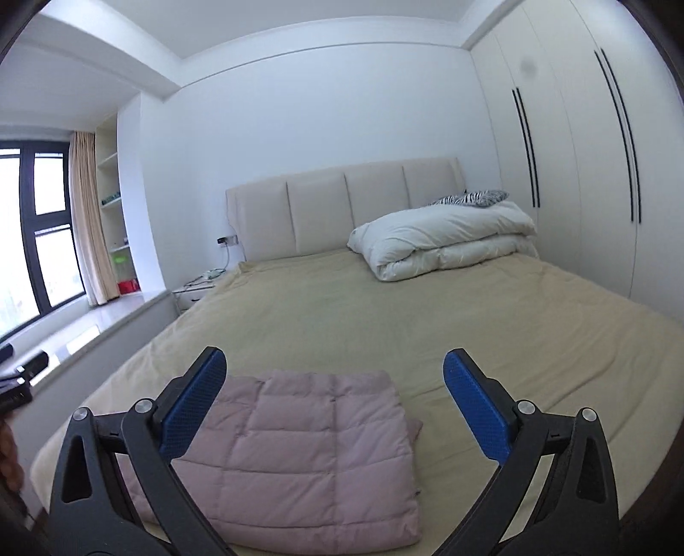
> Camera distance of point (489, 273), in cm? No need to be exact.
About 97 centimetres.
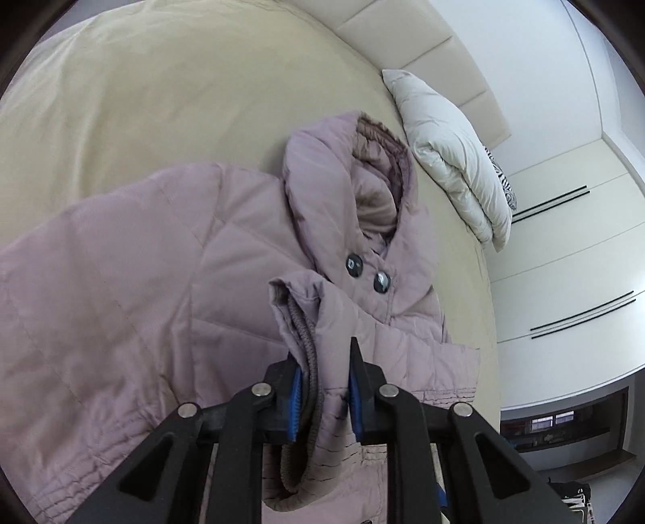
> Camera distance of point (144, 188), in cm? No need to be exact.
About 13 centimetres.
